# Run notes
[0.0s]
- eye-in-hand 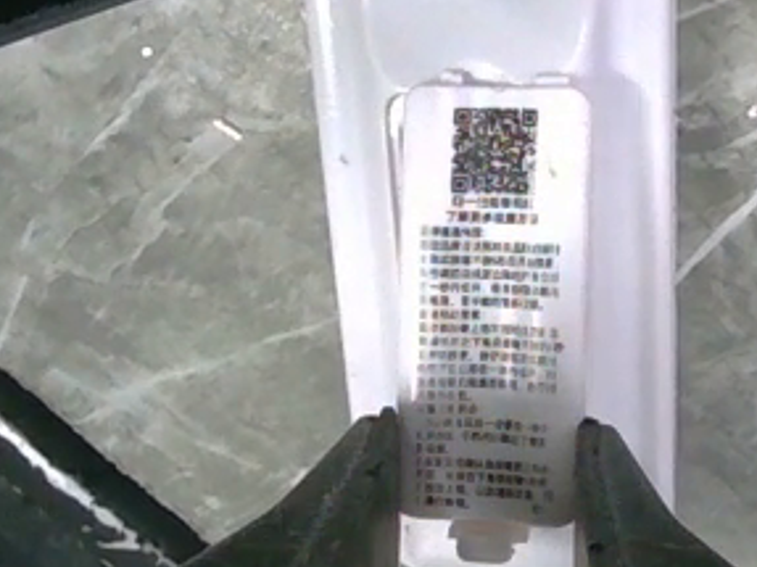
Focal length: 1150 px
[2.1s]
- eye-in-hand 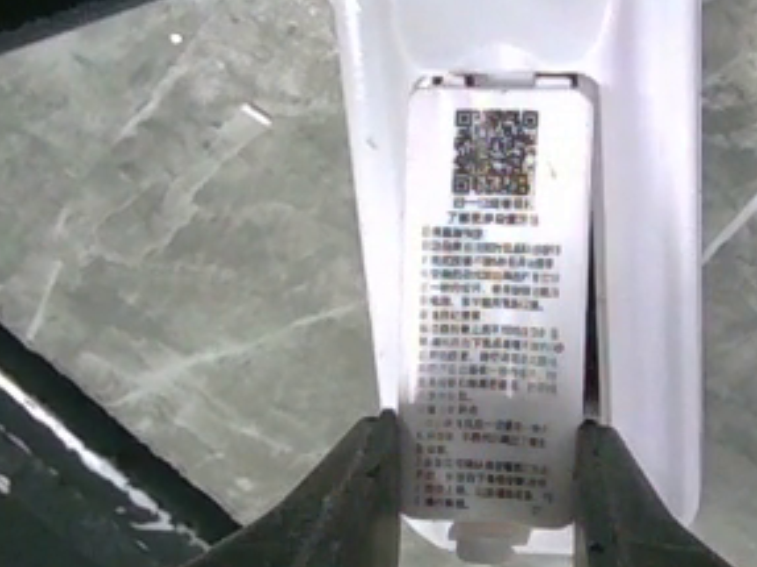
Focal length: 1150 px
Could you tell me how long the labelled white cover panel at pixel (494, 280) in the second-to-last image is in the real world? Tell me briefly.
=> Estimated 0.055 metres.
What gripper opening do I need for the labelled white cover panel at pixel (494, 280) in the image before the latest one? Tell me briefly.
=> About 0.023 metres.
